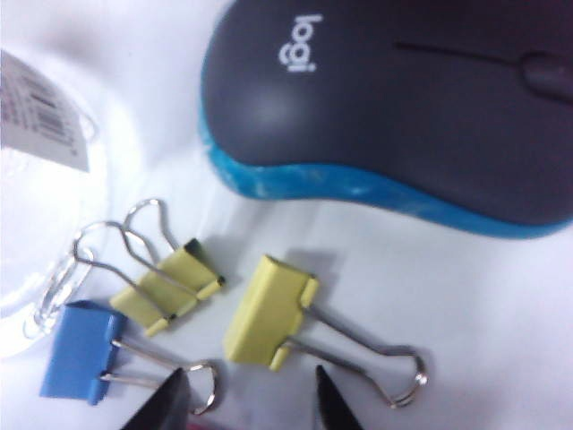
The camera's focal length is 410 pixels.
1. How far from the tips of my gripper is the mouse at (423, 109)?
1. 47 millimetres
2. 68 millimetres
2
